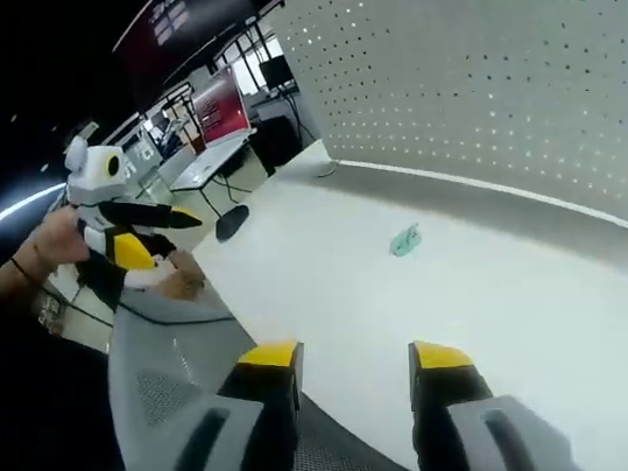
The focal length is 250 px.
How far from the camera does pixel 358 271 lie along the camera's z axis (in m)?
0.317

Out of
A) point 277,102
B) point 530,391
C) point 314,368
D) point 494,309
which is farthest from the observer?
point 277,102

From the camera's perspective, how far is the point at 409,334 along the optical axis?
0.228 m

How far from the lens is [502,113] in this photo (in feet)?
0.691

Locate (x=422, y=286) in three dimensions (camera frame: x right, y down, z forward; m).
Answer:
(0.122, 0.059, 0.259)

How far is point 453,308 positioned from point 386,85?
323 mm

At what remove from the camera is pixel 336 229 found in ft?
1.300

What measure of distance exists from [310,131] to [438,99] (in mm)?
2421

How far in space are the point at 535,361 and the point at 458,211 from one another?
23.2 centimetres

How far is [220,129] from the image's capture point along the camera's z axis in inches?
31.08

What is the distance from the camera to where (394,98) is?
1.051 feet

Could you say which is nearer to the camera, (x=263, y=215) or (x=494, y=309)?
(x=494, y=309)

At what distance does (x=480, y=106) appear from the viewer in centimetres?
22.9

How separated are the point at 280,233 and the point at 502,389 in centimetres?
41.5

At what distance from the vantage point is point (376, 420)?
0.179m

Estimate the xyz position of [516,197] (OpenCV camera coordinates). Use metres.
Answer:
(0.293, -0.055, 0.267)

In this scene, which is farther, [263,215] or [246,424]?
[263,215]

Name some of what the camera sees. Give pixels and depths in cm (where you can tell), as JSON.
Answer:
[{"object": "grey mesh chair", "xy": [169, 379]}, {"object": "thin dark band", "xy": [15, 262]}, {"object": "green hook", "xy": [406, 240], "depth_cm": 31.0}]
